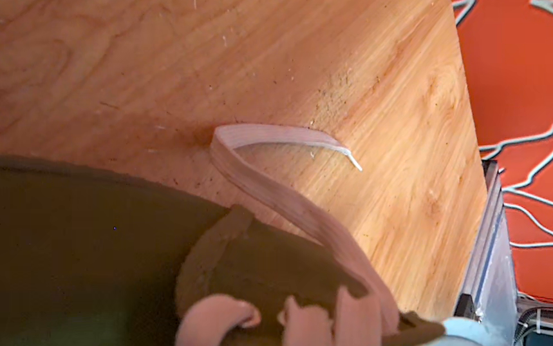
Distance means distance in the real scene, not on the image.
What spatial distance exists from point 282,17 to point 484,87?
432 millimetres

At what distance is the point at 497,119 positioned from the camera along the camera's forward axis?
569 millimetres

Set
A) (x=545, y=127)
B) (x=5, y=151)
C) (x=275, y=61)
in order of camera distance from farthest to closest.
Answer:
(x=545, y=127) → (x=275, y=61) → (x=5, y=151)

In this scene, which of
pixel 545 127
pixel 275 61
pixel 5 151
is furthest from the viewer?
pixel 545 127

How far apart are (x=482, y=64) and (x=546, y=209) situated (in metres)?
0.235

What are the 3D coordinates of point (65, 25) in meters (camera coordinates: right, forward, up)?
(-0.065, 0.145, 0.043)

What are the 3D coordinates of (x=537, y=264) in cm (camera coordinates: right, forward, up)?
(43.1, 66.8, -14.1)

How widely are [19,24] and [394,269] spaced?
284 mm

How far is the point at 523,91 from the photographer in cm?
52.8

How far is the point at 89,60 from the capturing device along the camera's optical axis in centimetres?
15.1

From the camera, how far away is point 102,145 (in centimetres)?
15.4

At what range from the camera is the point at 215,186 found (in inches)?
7.57

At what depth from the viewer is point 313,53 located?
24.9cm

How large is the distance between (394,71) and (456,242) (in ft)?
0.713

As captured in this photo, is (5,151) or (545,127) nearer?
(5,151)

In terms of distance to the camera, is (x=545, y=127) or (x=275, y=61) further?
(x=545, y=127)

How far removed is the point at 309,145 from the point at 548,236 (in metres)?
0.563

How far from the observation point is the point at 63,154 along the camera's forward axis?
0.144m

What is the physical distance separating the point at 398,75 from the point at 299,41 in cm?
13.2

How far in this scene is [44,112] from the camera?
14.0 centimetres

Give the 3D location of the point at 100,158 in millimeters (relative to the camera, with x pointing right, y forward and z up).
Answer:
(-58, 153, 4)

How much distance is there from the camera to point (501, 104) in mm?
554
